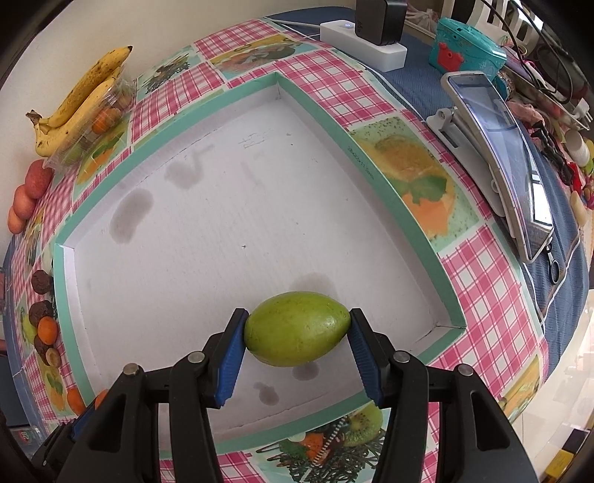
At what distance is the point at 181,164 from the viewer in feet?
0.541

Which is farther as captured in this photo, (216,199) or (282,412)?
(216,199)

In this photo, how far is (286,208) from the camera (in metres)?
0.145

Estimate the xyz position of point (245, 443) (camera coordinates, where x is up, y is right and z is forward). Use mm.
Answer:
(-107, -29, 94)

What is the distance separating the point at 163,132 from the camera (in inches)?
5.69

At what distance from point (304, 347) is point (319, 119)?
0.142 meters

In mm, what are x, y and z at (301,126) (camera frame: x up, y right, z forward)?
(102, 4, 159)

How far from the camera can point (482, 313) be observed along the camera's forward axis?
11.5 centimetres

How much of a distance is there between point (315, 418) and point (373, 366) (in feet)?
0.182

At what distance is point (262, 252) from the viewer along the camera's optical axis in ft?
0.460

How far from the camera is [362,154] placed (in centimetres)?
11.8

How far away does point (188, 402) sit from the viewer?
5.2 cm

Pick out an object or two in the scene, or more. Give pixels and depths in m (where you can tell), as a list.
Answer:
- green fruit (297, 327): 0.094 m
- stand (475, 162): 0.136 m
- white power strip (362, 44)

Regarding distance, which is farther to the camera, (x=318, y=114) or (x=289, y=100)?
(x=289, y=100)

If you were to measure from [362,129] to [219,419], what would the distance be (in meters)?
0.241

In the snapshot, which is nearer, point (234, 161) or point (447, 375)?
point (447, 375)

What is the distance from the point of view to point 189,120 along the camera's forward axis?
5.82 inches

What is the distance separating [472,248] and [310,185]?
0.126 meters
